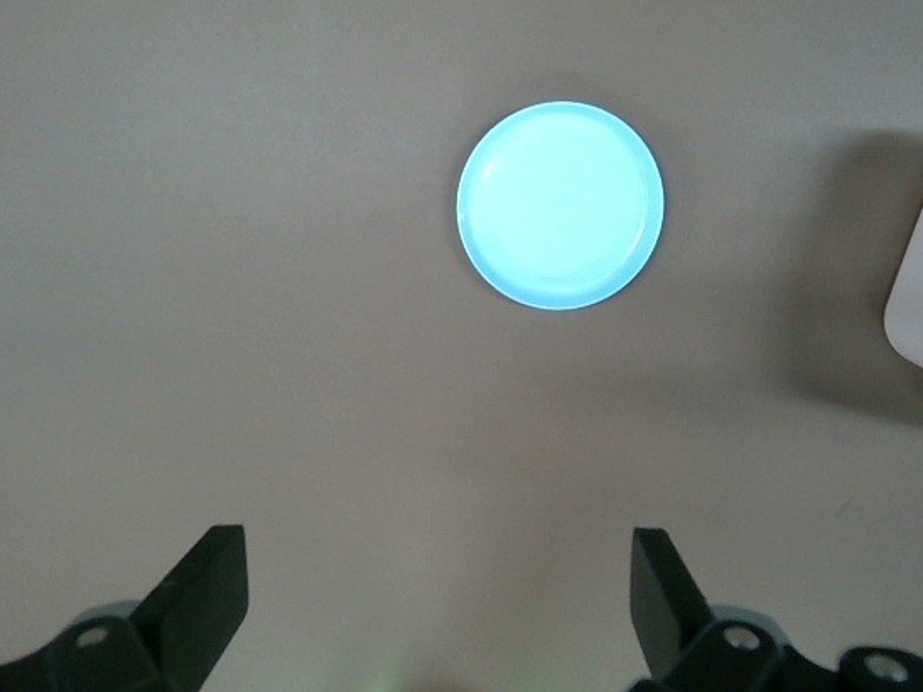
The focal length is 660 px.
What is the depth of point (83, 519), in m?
0.70
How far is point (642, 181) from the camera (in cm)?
58.7
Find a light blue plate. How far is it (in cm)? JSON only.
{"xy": [562, 196], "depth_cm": 59.9}
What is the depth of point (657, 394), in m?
0.64
